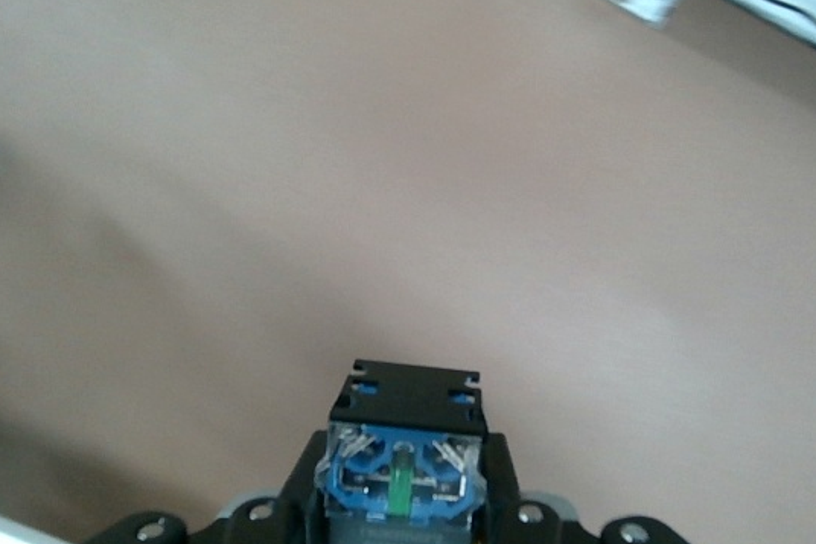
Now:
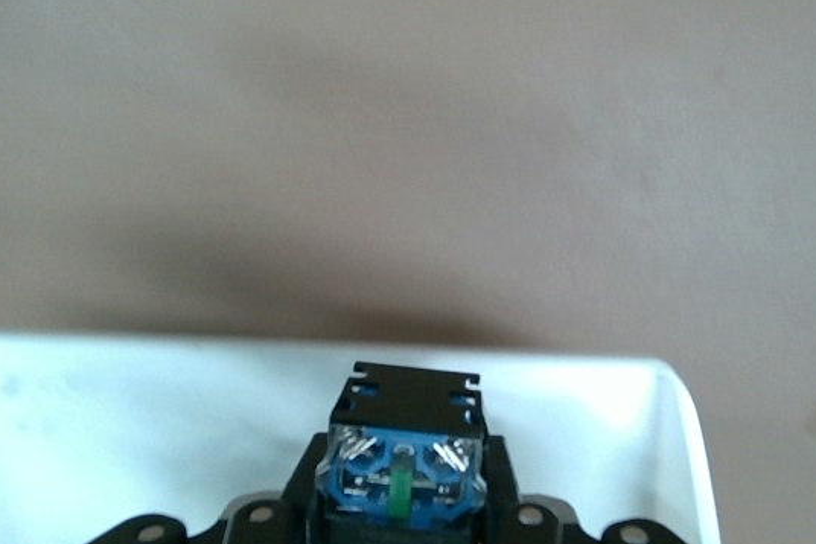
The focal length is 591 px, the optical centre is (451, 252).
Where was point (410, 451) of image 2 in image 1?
moved
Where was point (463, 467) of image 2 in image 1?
moved
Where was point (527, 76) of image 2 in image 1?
[273, 293]
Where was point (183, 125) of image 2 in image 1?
[13, 253]
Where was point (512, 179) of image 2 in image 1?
[237, 370]
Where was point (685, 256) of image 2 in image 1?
hidden
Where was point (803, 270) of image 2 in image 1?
hidden
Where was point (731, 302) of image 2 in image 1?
hidden
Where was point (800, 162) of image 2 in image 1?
hidden
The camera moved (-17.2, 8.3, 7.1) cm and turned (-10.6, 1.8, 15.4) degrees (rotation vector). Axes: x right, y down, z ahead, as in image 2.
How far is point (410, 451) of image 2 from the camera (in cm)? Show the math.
Same point in image 1: it moved, so can't triangulate
Estimated depth ≈ 12.4 cm
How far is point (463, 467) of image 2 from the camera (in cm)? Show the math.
Same point in image 1: it moved, so can't triangulate
Estimated depth ≈ 12.3 cm
